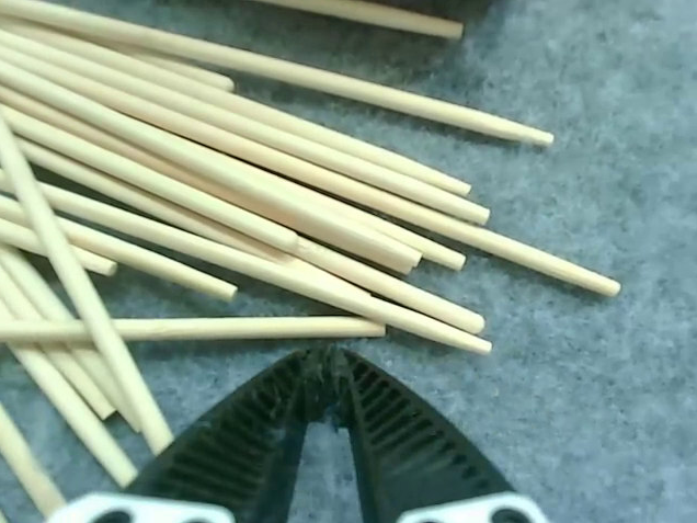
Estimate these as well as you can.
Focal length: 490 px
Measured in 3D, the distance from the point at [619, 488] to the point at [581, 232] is 2.8 inches.
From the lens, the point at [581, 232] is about 5.6 inches away.
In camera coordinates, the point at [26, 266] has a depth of 5.2 inches.
